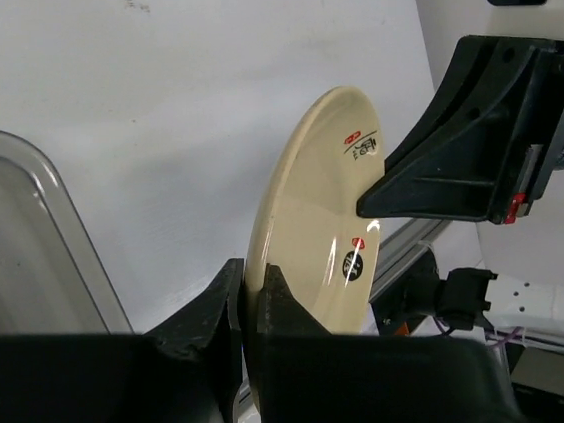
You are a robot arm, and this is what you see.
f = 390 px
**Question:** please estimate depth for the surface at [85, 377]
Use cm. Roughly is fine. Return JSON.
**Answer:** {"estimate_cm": 3}

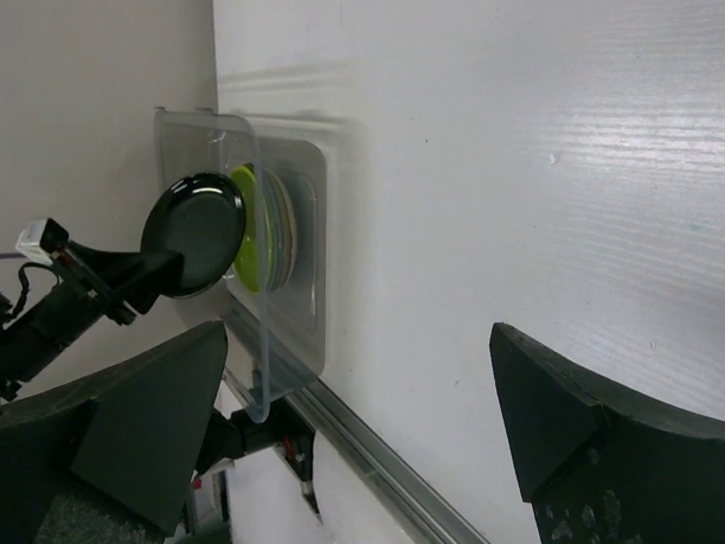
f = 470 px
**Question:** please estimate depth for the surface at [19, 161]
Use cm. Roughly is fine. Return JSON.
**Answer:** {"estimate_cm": 67}

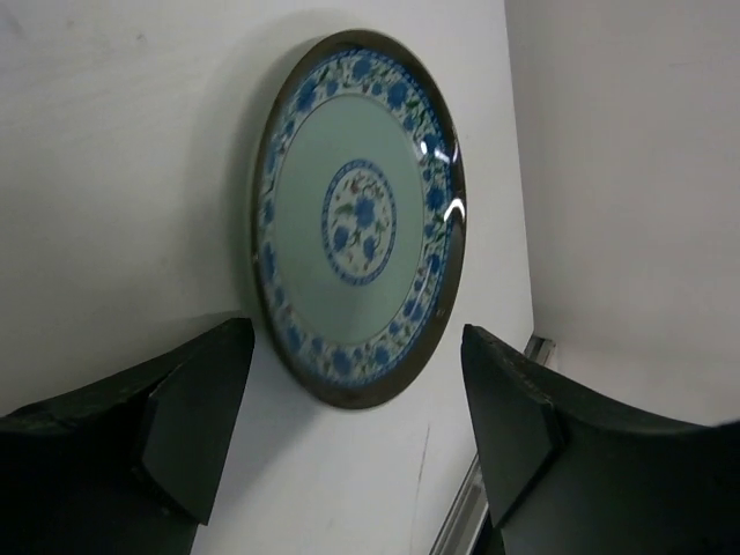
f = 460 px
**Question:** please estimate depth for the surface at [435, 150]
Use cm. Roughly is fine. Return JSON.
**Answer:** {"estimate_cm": 23}

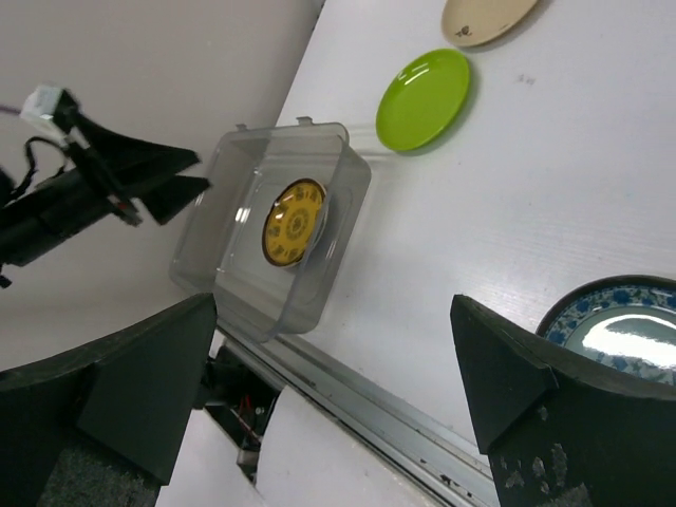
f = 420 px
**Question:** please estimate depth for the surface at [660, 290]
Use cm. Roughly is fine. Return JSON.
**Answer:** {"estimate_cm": 31}

